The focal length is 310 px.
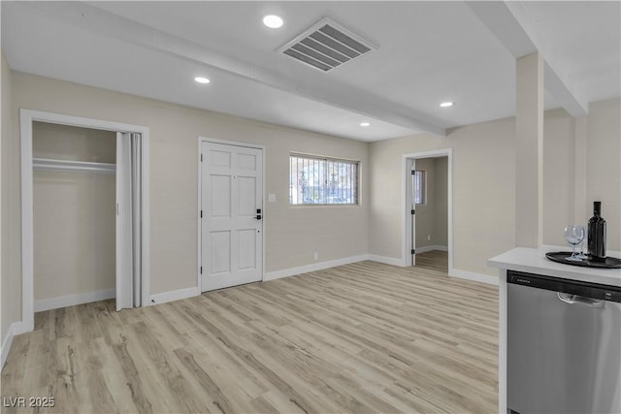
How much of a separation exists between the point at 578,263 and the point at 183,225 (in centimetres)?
383

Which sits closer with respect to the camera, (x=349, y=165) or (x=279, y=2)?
(x=279, y=2)

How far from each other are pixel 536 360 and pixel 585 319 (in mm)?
321

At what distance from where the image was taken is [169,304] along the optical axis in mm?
3686

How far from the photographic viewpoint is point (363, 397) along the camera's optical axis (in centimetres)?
196

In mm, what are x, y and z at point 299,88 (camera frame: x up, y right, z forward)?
(1174, -111, 3047)

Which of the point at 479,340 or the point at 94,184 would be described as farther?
the point at 94,184

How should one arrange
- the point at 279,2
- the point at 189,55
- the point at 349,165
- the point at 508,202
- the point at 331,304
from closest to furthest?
the point at 279,2 < the point at 189,55 < the point at 331,304 < the point at 508,202 < the point at 349,165

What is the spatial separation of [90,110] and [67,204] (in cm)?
118

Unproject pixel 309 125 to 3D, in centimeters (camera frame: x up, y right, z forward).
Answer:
(131, -2, 496)

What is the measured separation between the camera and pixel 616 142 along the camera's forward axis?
3.69 m

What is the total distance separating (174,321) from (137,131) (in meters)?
2.18

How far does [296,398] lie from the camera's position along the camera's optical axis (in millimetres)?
1953

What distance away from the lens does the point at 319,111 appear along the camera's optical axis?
4.18 metres

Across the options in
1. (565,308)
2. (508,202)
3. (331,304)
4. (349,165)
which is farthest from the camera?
(349,165)

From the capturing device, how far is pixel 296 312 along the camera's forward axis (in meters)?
3.44

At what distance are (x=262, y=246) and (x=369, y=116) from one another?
97.2 inches

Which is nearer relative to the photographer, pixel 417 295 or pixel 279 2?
pixel 279 2

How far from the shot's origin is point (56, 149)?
359cm

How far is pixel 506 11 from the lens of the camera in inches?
67.3

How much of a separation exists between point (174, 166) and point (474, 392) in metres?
3.77

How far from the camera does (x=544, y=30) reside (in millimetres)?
2203

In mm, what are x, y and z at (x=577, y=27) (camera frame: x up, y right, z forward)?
(1282, 1910, 2195)
